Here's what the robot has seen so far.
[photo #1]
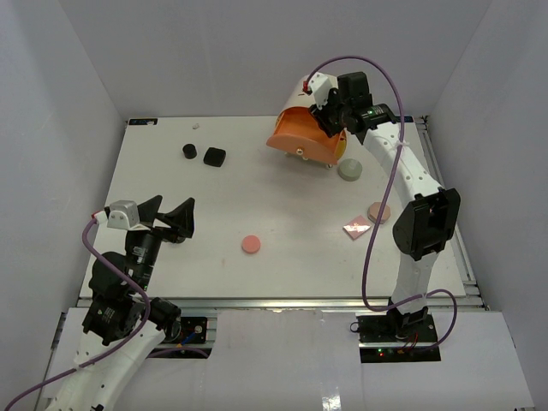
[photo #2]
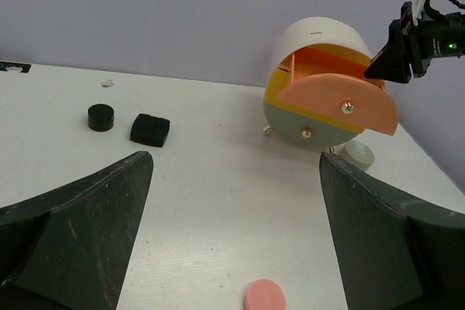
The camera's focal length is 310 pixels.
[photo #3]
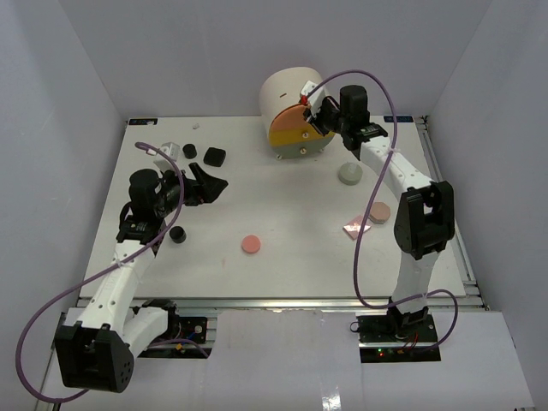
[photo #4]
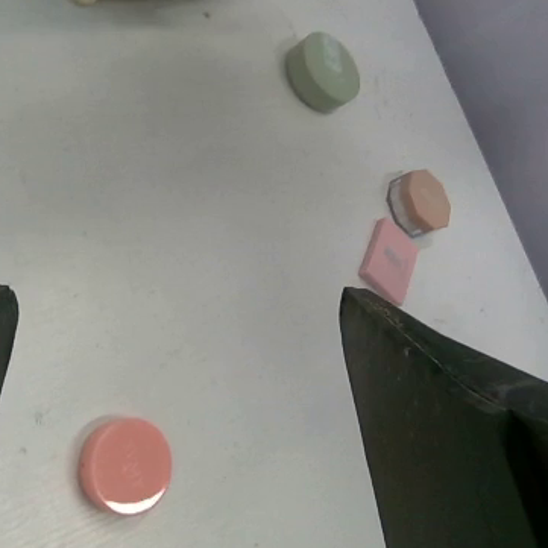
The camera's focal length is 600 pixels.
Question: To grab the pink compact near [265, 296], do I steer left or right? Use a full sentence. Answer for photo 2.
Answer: Aligning the TCP with the pink compact near [265, 296] requires a shift to the right.

